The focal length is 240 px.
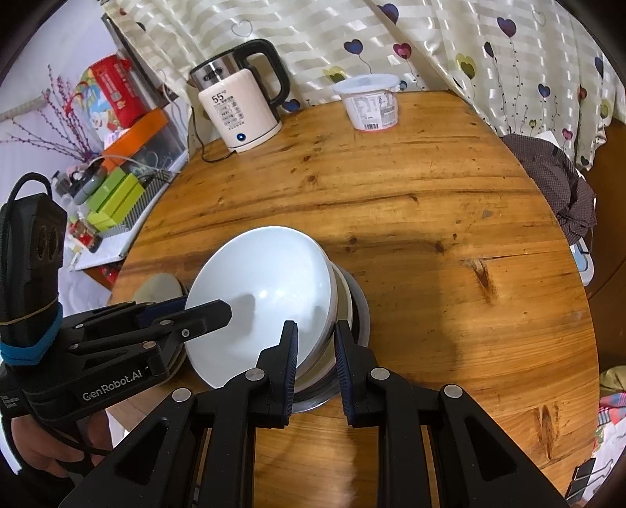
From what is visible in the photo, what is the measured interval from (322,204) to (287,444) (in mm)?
268

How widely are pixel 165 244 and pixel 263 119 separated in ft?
1.09

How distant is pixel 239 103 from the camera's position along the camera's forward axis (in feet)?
1.31

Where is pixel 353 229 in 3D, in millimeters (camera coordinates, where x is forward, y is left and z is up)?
(259, -45, 39)

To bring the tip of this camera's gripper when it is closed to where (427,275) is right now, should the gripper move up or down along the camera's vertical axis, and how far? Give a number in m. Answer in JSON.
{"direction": "up", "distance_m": 0.027}

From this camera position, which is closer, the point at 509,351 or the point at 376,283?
the point at 509,351

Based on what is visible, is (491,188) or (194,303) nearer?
(194,303)

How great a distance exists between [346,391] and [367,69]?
686 millimetres

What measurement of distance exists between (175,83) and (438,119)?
2.134 ft

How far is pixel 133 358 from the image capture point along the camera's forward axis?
7.7cm

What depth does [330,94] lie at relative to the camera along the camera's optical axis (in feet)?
1.67

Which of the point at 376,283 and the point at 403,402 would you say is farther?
the point at 376,283

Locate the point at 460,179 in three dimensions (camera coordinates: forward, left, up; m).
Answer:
(0.248, -0.187, 0.108)

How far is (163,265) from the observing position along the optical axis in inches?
13.92

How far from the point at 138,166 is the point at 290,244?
74.8cm

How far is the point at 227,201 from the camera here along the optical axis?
0.38 metres

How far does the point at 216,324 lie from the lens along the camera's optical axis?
0.473 ft

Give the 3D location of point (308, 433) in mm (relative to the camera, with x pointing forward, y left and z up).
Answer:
(159, 3, -135)

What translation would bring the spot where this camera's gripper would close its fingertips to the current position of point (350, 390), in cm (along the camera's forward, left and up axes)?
(-5.5, -1.2, -0.6)

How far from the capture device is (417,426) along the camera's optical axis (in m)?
0.05

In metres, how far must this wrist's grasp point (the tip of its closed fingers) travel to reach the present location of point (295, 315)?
0.04

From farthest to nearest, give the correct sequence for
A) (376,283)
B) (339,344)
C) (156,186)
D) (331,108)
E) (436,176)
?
(156,186), (331,108), (436,176), (376,283), (339,344)

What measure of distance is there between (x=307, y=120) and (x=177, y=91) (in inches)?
15.02

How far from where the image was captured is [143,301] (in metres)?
0.28

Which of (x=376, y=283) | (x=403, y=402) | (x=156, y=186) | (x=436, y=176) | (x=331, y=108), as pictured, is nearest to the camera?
(x=403, y=402)

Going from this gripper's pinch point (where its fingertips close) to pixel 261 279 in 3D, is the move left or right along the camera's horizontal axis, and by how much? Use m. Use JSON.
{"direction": "left", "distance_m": 0.039}

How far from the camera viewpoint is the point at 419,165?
284mm
